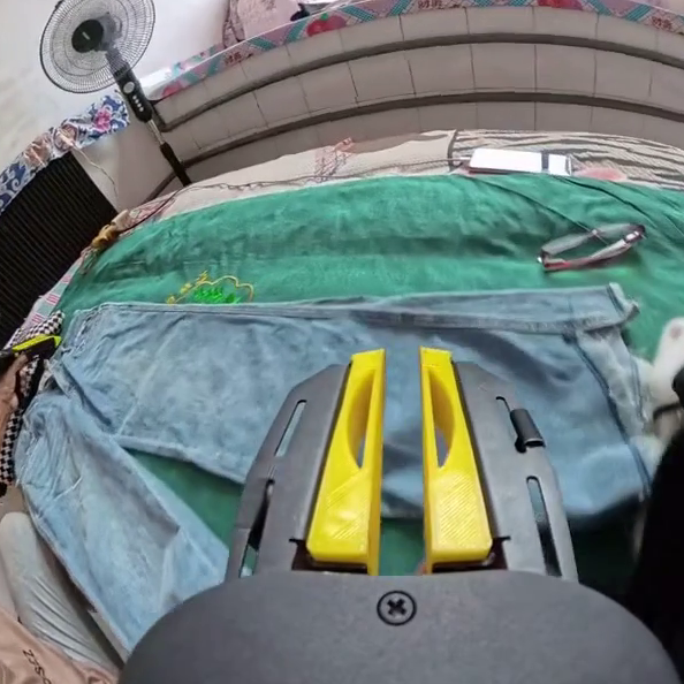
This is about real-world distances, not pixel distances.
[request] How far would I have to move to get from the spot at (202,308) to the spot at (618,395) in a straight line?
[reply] About 62.6 cm
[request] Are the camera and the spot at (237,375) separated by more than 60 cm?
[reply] No
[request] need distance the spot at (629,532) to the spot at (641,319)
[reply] About 25.0 cm
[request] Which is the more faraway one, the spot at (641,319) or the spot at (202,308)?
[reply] The spot at (202,308)
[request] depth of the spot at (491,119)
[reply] About 110.3 cm
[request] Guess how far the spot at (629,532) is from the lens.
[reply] About 17.7 cm
